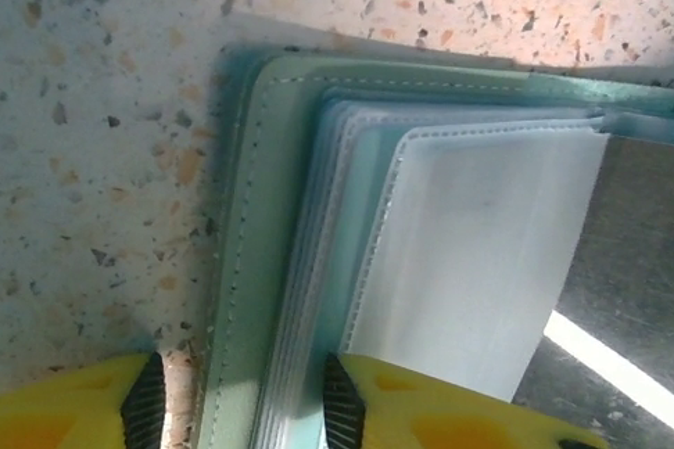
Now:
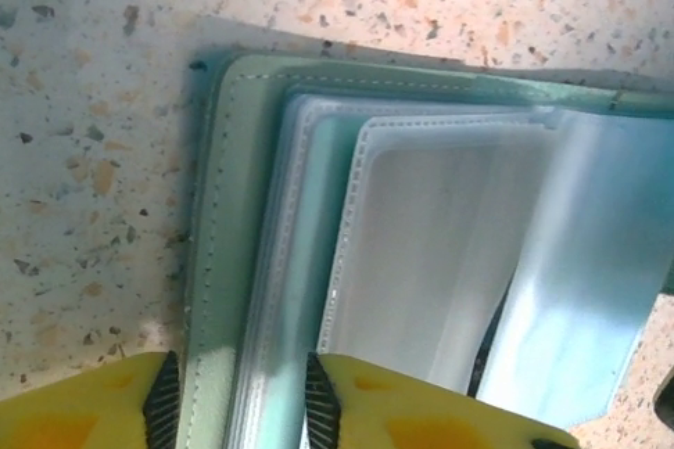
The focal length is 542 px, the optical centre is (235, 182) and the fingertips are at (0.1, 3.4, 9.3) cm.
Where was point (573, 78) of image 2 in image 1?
[662, 77]
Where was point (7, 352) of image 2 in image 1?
[77, 344]
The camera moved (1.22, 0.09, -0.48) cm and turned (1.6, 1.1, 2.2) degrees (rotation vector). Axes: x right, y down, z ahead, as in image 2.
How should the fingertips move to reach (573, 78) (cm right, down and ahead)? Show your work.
Same point in image 1: (662, 77)
Lens distortion: small
Corrected for the turn = (662, 77) rotated by (-1.6, -1.1, -2.2) degrees = (639, 78)
Disparity in x = 639 − 573 = 66 px
Pixels from centre = 639 − 235 = 404 px
Depth = (focal length × move right − pixels from centre × move ahead) ÷ disparity = (542 × 1.22 − 404 × (-0.48)) ÷ 66 = (661.24 − (-193.92)) ÷ 66 = 855.16 ÷ 66 = 13.0 cm
Right of the camera = (x − centre x) × depth ÷ focal length = (573 − 235) × 13.0 ÷ 542 = 8.1 cm
Down from the camera = (y − centre y) × depth ÷ focal length = (78 − 182) × 13.0 ÷ 542 = -2.5 cm
From the fingertips = (right, down, depth) − fingertips = (8.1, -2.5, 13.0) − (0.1, 3.4, 9.3) = (8.0, -5.9, 3.7) cm
Between the fingers? no
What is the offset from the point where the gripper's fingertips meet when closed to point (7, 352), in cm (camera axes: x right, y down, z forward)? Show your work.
Same point in image 1: (77, 344)
Lens distortion: small
Corrected for the turn = (77, 344) rotated by (-1.6, -1.1, -2.2) degrees = (71, 368)
Disparity in x = 71 − 7 = 64 px
Pixels from centre = 71 − 235 = -164 px
Depth = (focal length × move right − pixels from centre × move ahead) ÷ disparity = (542 × 1.22 − (-164) × (-0.48)) ÷ 64 = (661.24 − 78.72) ÷ 64 = 582.52 ÷ 64 = 9.1 cm
Right of the camera = (x − centre x) × depth ÷ focal length = (7 − 235) × 9.1 ÷ 542 = -3.8 cm
Down from the camera = (y − centre y) × depth ÷ focal length = (352 − 182) × 9.1 ÷ 542 = 2.9 cm
From the fingertips = (right, down, depth) − fingertips = (-3.8, 2.9, 9.1) − (0.1, 3.4, 9.3) = (-3.9, -0.5, -0.2) cm
Between the fingers? maybe
